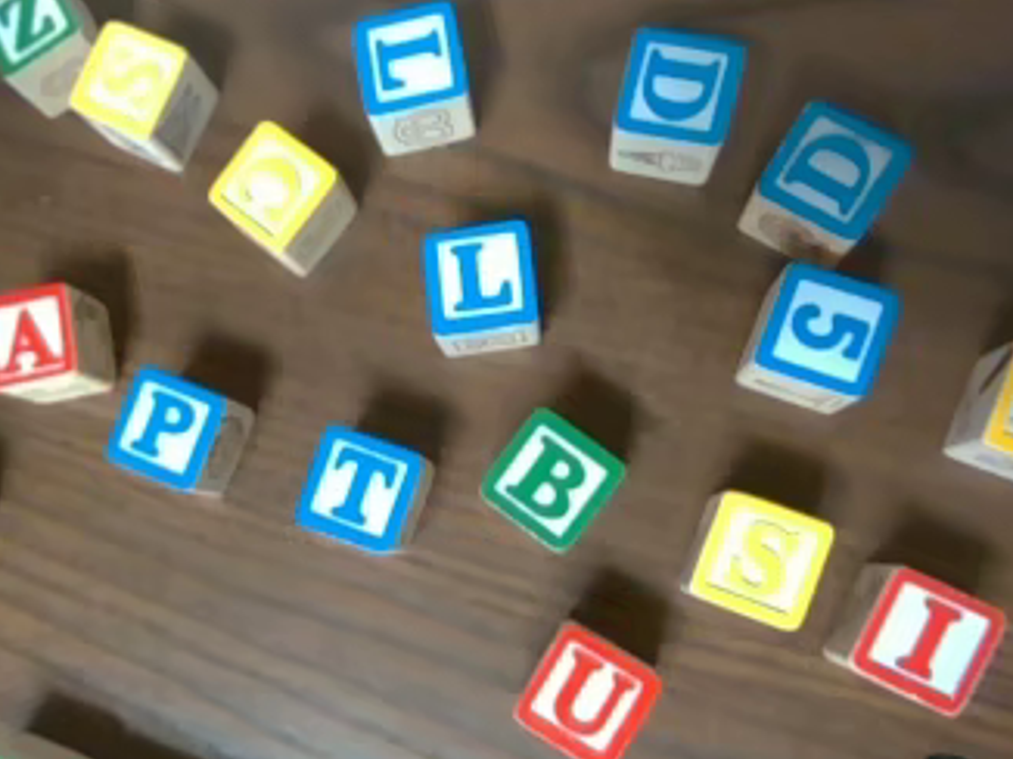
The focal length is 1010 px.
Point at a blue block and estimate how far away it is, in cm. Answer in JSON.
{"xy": [365, 480], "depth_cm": 28.7}
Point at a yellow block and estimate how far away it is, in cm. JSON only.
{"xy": [759, 567], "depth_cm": 26.7}
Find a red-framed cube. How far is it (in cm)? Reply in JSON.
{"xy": [591, 689], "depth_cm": 27.3}
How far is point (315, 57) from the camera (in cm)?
32.9
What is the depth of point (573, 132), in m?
0.312
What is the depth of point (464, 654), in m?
0.309
